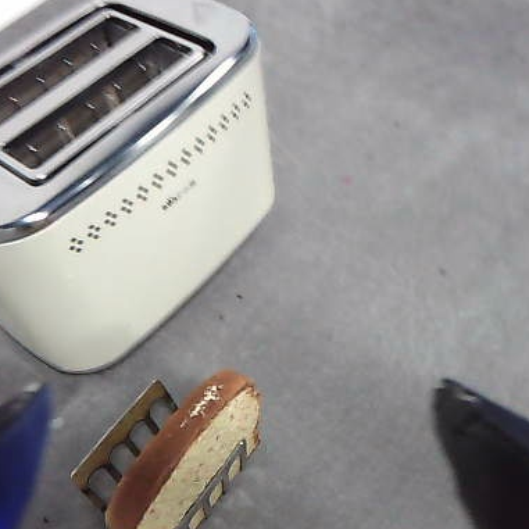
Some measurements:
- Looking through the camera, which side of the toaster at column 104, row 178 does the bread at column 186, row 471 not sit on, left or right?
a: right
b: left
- b
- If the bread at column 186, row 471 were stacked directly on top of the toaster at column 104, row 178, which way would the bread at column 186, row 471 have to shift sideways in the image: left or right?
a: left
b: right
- a
